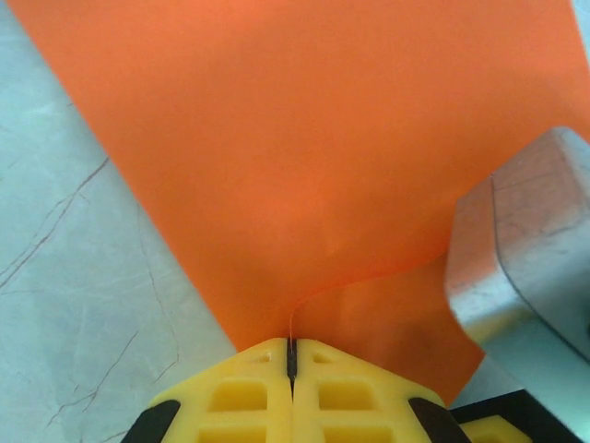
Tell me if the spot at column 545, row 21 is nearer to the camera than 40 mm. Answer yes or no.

No

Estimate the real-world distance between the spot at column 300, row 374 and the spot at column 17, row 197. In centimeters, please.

It comes to 6.4 cm.

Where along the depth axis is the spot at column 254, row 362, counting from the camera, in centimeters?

7.7 cm, roughly.

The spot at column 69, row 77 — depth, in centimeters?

Somewhere near 6.6 cm.

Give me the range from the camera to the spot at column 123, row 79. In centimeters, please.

About 6.9 cm.

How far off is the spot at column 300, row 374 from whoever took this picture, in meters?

I'd say 0.071 m.

